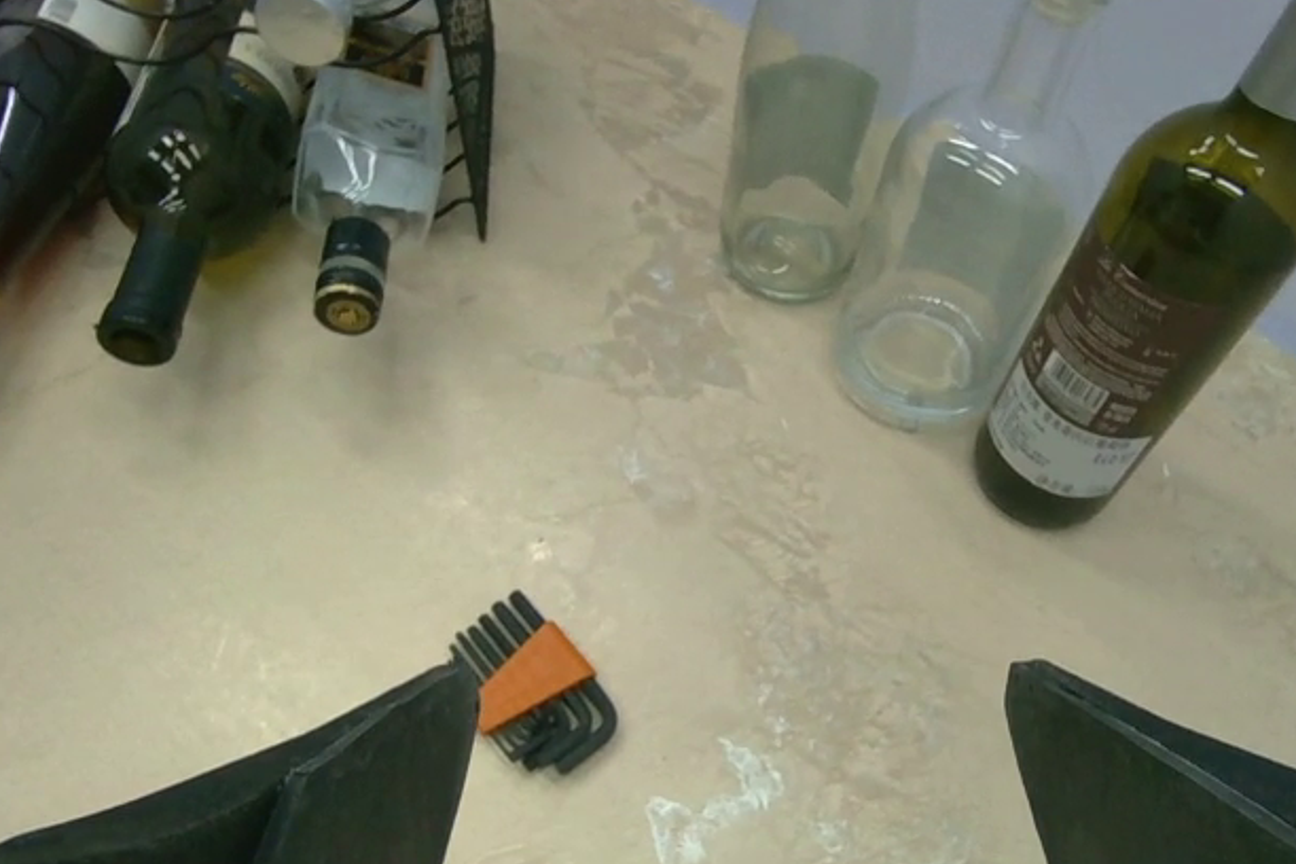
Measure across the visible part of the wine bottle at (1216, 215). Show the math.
True span ≈ 7.1 cm
Edges: (1129, 148), (1290, 273)
Apparent span = √((1290 - 1129)² + (273 - 148)²) = 204 px
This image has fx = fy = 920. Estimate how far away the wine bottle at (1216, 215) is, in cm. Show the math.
Distance from the camera = focal length · true span / apparent span = 920 · 7.1 / 204 = 32.0 cm
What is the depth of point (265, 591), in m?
0.390
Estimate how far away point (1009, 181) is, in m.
0.386
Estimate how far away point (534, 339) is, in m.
0.491
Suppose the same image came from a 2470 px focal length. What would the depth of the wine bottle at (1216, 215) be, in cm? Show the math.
Distance from the camera = focal length · true span / apparent span = 2470 · 7.1 / 204 = 86.0 cm
